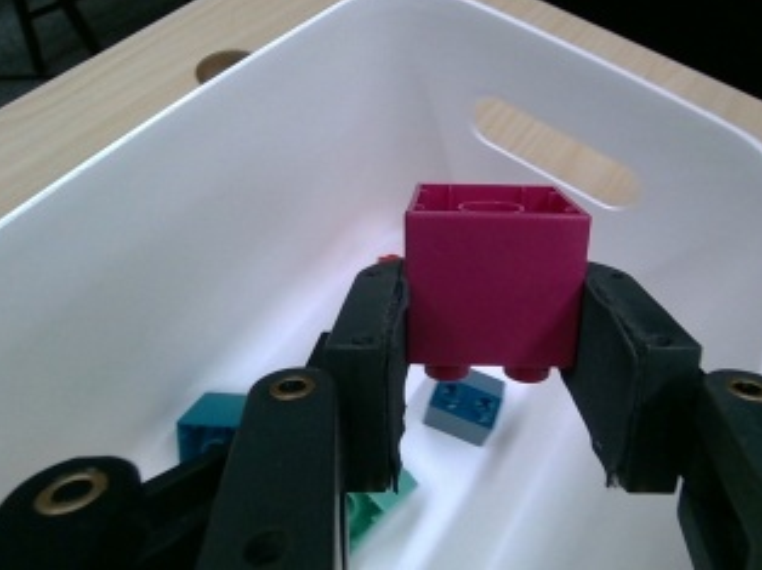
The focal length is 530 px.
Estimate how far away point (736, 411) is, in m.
0.06
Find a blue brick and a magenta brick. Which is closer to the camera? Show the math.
Blue brick: at (462, 408), depth: about 23.8 cm
Magenta brick: at (493, 280), depth: about 8.4 cm
Compare the depths: 8.4 < 23.8
Closer: magenta brick
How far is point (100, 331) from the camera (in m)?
0.18
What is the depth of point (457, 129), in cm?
25.4
